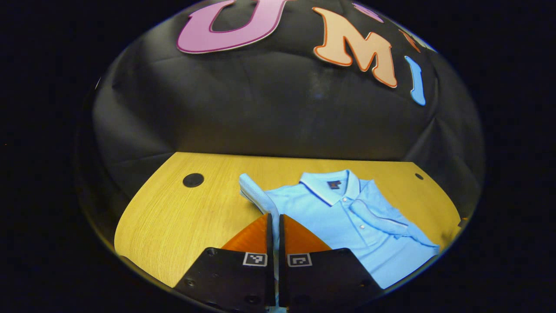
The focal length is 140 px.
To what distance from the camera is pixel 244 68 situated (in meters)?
0.25

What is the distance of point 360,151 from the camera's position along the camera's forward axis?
410 millimetres

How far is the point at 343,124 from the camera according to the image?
13.81 inches

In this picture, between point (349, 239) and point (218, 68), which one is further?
point (218, 68)

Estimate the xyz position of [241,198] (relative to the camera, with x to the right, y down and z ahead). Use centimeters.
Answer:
(-6.9, 8.2, 24.2)

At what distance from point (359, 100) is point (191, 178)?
0.49m

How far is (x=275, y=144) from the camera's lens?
370 millimetres

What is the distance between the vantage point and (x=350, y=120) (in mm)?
344

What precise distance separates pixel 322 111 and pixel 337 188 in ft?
0.73

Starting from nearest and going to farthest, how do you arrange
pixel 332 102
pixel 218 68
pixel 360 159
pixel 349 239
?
pixel 349 239, pixel 218 68, pixel 332 102, pixel 360 159

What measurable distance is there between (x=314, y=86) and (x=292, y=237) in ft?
1.13

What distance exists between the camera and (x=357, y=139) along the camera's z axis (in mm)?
382

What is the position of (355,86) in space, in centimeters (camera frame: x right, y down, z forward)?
(21.1, -22.8, 28.9)

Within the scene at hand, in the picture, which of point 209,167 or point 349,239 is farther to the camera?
point 209,167

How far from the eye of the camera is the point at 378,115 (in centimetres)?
33.9

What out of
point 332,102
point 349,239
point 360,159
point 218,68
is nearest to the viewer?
point 349,239

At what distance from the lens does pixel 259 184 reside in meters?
0.29

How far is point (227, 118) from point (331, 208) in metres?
0.33

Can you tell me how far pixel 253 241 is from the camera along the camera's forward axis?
0.280 feet

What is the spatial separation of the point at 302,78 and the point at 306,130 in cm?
15.5

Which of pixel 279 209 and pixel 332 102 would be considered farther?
pixel 332 102

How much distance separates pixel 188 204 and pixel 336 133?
1.341 feet

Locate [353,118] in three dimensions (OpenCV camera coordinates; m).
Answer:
(0.216, -0.133, 0.342)
